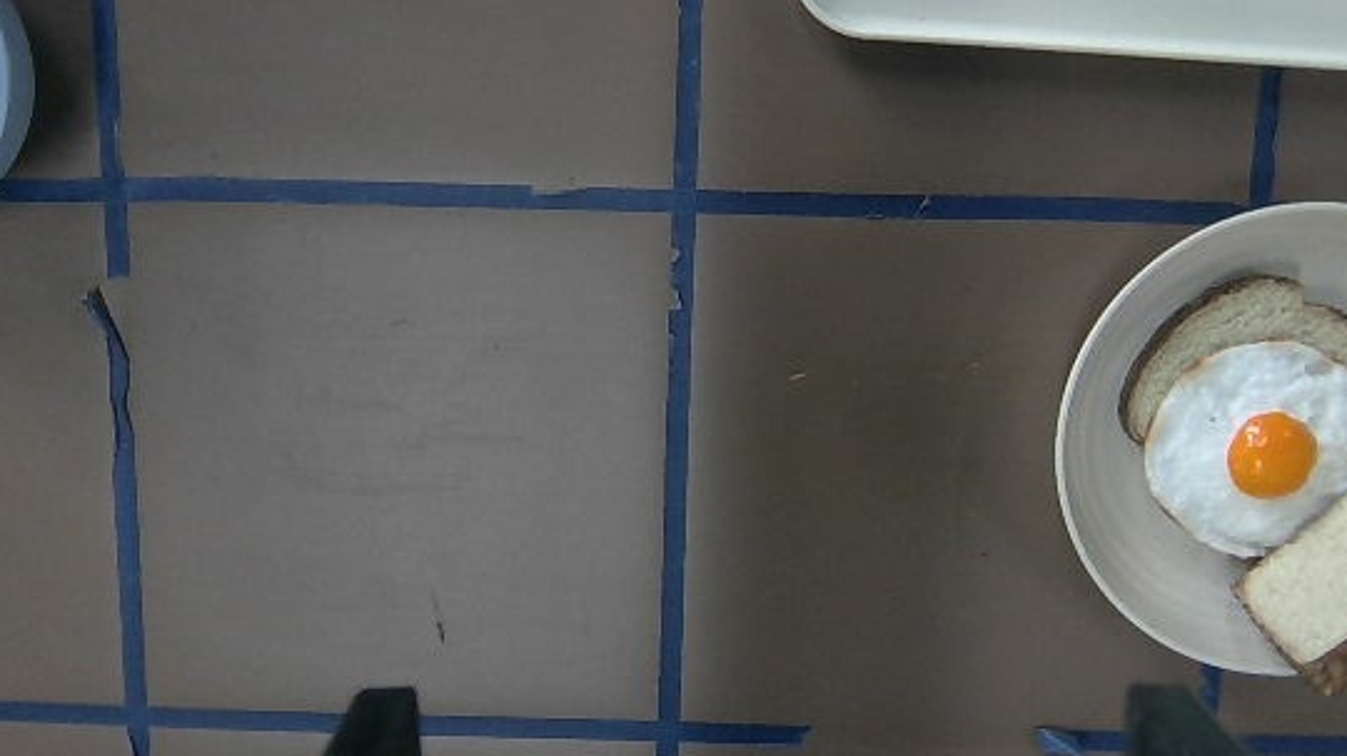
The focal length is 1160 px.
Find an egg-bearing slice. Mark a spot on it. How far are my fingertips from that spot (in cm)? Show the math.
Where the fingertips would meet: at (762, 716), depth ≈ 16.0 cm
Egg-bearing slice: at (1255, 445), depth ≈ 46.7 cm
Ahead = object depth − fingertip depth = 46.7 − 16.0 = 30.7 cm
Right of the fingertips ≈ 22.3 cm
Down from the fingertips ≈ 0.1 cm
Distance = √(ahead² + right² + down²) = √(30.7² + 22.3² + 0.1²) = 37.9 cm
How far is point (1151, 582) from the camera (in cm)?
48.9
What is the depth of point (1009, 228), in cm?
48.6
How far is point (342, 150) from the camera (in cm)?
48.2
